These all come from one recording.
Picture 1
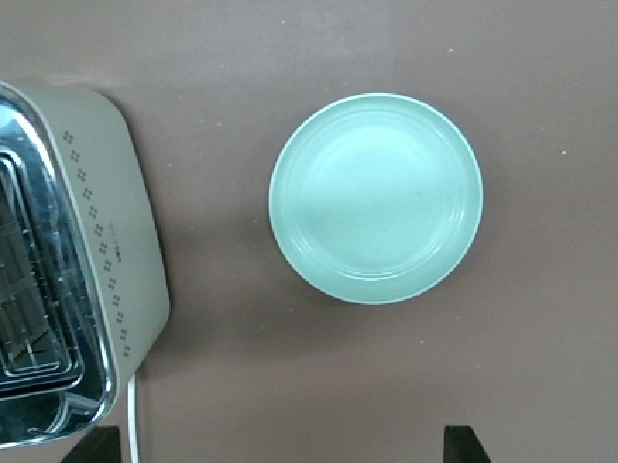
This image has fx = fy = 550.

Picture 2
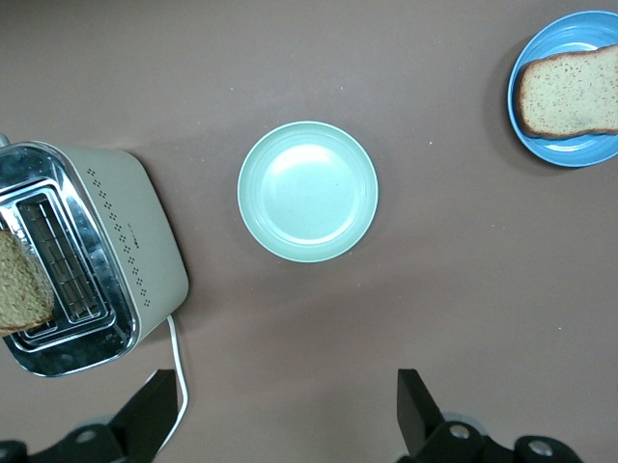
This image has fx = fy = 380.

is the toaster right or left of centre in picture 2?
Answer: left
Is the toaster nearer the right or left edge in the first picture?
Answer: left
